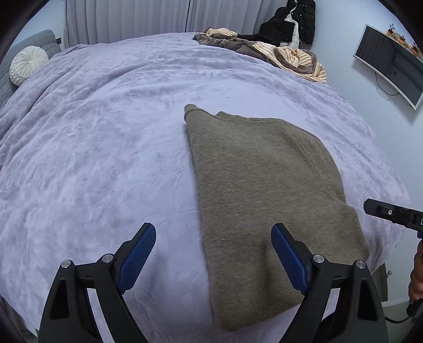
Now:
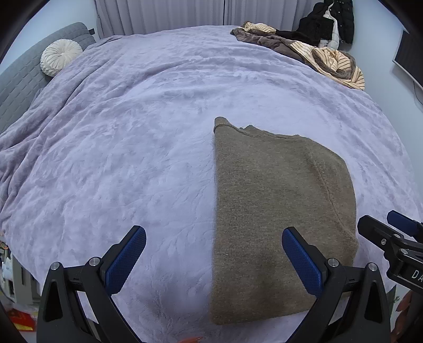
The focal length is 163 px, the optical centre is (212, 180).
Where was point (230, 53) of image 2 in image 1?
[193, 55]
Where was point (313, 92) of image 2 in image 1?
[278, 85]
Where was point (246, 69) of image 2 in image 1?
[210, 67]
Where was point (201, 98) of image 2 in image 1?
[167, 93]
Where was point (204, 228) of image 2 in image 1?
[187, 219]
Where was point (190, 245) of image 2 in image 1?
[174, 241]
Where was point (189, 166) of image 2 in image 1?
[161, 156]
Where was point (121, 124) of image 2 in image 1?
[85, 124]
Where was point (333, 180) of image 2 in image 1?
[313, 155]
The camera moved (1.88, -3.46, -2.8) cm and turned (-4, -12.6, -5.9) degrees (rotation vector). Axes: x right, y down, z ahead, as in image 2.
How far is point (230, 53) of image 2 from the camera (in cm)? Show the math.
Same point in image 1: (193, 55)
Lens distortion: too large to triangulate
Depth ≈ 51.4 cm
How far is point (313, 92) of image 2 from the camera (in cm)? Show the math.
Same point in image 1: (278, 85)
Lens distortion: too large to triangulate
Depth ≈ 37.1 cm
